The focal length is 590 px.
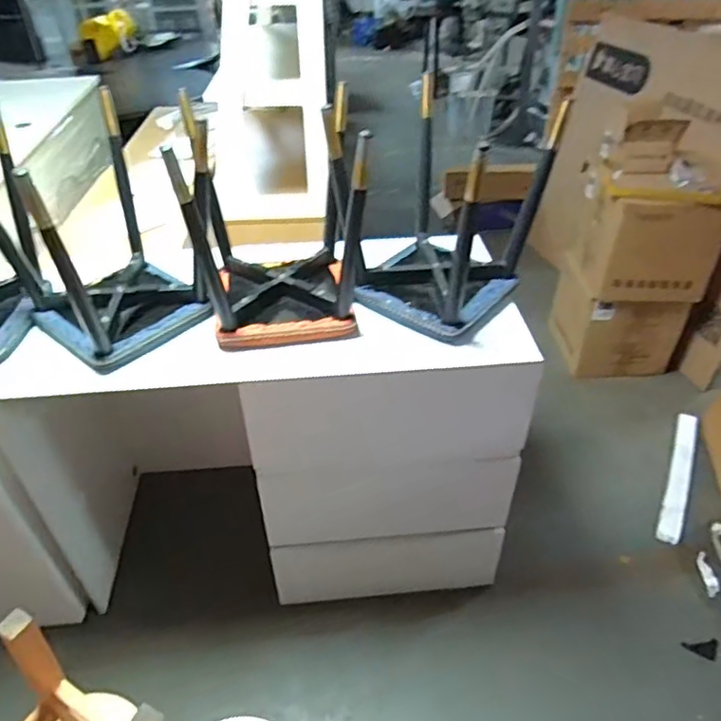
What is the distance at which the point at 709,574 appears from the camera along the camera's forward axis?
1.688 m

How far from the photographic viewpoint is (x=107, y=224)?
1.802 m

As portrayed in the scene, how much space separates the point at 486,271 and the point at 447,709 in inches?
42.75

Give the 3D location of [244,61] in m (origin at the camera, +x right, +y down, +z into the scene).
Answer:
(-0.321, -0.827, 1.616)

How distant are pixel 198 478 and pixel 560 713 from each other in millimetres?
1153

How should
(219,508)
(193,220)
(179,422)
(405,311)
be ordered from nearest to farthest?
(193,220) < (405,311) < (219,508) < (179,422)

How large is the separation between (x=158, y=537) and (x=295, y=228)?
3.208 ft

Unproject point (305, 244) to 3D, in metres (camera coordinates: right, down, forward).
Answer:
(-0.130, -0.277, 1.395)

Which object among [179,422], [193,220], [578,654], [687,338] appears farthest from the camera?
[687,338]

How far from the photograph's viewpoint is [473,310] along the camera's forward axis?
1.263m

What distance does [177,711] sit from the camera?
1.353 metres

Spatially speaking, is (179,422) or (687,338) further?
(687,338)

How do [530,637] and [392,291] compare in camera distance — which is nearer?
[392,291]

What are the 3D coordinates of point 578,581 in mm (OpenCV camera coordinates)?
(594, 602, 1597)

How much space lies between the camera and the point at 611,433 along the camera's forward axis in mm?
2157

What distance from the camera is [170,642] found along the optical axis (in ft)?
5.351

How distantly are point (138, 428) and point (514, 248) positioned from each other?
1.357 meters

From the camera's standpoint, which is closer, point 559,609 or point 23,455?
point 23,455

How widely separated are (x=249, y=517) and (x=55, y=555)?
0.534 metres

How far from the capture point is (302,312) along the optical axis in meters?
1.316

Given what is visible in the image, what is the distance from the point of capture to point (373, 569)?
1.605m

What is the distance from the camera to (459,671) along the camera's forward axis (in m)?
1.515

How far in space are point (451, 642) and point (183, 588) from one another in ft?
2.533
